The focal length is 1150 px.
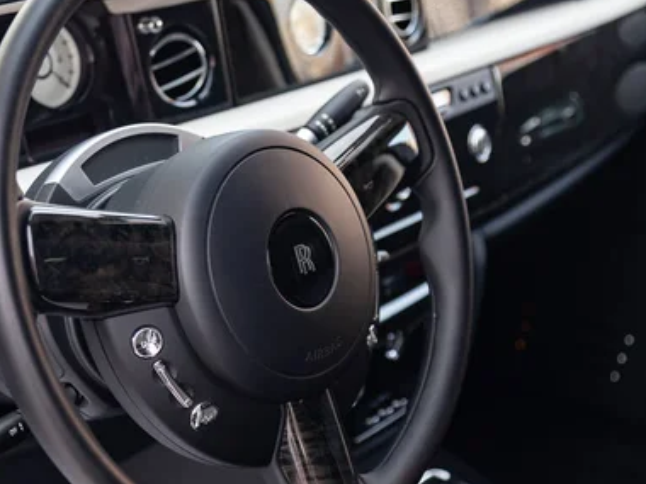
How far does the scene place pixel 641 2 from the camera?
1878 millimetres

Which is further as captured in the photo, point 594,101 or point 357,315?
point 594,101

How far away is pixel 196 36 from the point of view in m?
1.22

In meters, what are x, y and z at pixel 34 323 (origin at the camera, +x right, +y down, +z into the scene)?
(-0.18, 0.05, 0.71)

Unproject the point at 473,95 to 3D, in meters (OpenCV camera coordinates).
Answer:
(0.20, -0.19, 1.53)

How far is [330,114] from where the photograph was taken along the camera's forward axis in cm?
101

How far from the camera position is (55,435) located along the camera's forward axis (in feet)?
2.34

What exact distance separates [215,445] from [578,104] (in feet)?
3.66

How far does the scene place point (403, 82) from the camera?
40.2 inches

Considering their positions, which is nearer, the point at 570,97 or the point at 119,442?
the point at 119,442

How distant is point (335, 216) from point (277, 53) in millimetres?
484

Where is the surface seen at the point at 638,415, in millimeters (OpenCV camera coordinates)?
(572, 315, 2103)

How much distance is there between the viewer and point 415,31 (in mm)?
1527

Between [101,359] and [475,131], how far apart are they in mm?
850

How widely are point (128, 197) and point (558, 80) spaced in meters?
1.01

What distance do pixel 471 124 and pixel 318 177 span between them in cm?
70

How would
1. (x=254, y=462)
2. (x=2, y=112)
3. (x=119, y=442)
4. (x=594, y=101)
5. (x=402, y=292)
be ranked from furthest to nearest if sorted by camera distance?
(x=594, y=101)
(x=402, y=292)
(x=119, y=442)
(x=254, y=462)
(x=2, y=112)

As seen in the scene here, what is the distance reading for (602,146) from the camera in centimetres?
187

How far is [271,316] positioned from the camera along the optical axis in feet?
2.64

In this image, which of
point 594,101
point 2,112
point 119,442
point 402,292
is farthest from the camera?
point 594,101

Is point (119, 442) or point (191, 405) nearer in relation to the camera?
point (191, 405)

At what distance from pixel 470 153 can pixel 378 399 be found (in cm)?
38

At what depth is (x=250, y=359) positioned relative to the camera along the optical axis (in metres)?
0.80
